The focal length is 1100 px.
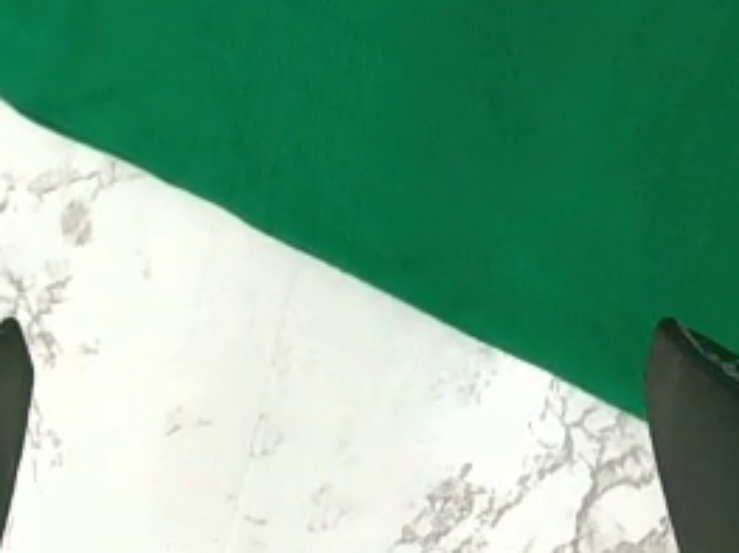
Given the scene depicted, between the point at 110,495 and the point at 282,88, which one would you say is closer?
the point at 282,88

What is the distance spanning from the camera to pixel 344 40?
0.263 meters

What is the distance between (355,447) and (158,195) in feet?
0.293

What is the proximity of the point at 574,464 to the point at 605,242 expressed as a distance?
0.051 meters

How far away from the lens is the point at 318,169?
10.64 inches

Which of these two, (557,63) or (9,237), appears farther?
(9,237)

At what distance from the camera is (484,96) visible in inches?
9.67

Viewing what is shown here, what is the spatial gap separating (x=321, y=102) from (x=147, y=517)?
13.5 centimetres

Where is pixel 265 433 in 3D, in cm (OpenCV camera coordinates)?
(-2.8, 4.1, 29.4)

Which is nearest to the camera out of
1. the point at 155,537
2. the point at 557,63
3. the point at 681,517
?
the point at 681,517

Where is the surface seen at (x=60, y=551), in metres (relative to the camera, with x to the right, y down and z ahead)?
(-0.096, 0.085, 0.342)

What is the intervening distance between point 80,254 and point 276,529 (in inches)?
3.91

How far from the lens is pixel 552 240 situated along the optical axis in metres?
0.241

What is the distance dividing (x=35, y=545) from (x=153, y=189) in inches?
4.96

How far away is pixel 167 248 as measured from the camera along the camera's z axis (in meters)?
0.304

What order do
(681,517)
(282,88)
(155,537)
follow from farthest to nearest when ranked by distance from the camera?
1. (155,537)
2. (282,88)
3. (681,517)

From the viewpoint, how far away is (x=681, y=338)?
0.139 metres

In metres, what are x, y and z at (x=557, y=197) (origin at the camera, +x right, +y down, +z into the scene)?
(0.041, -0.017, 0.239)

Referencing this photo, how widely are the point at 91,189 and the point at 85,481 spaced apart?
3.48 inches

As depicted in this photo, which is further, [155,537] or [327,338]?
[155,537]

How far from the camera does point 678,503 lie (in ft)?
0.459

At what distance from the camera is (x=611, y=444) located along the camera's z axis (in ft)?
0.796

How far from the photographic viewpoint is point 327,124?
0.267m
